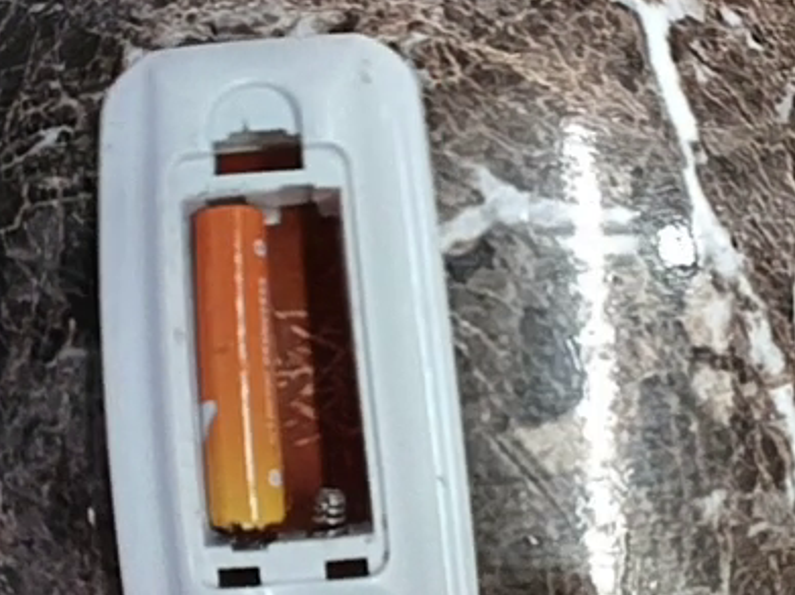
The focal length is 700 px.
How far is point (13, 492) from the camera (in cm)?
10.0
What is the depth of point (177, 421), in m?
0.086
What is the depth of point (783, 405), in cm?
11.2
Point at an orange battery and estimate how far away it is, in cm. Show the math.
Position in the image: (232, 277)
Opposite edges: (224, 205), (249, 531)
Size in the image = √((249 - 224)² + (531 - 205)²) = 327 px
Actual size ≈ 4.3 cm
Depth = focal length × actual size / size in the image = 700 × 4.3 / 327 = 9.2 cm
